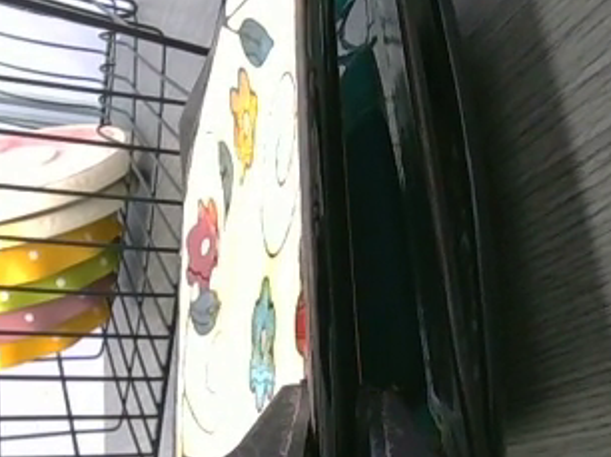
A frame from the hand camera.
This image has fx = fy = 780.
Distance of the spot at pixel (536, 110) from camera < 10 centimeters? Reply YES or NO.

NO

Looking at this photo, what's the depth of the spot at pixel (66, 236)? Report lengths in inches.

Depth: 24 inches.

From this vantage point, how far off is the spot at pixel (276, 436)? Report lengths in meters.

It's about 0.12 meters away.

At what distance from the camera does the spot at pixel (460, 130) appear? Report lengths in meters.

0.18 meters from the camera.

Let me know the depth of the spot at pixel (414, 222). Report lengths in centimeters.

Somewhere near 17 centimeters.

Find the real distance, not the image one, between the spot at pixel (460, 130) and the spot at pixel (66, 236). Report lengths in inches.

That's roughly 19 inches.

